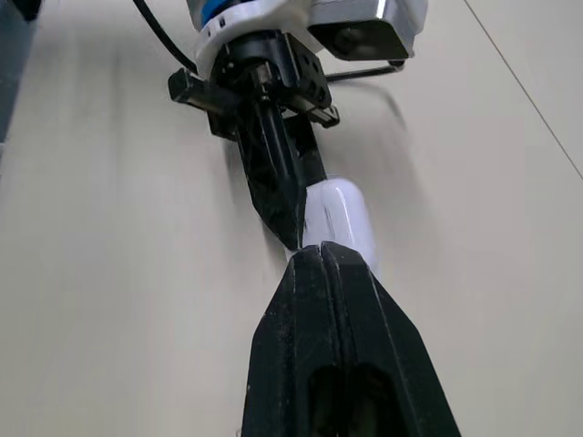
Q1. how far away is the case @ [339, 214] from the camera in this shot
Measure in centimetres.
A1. 14.5

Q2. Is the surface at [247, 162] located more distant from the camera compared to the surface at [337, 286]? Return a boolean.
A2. true

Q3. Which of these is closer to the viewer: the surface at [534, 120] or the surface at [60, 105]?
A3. surface at [60, 105]

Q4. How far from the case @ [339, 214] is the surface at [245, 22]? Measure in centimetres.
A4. 9.7

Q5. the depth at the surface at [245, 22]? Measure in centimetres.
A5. 15.9

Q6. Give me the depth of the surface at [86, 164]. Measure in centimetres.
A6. 22.1

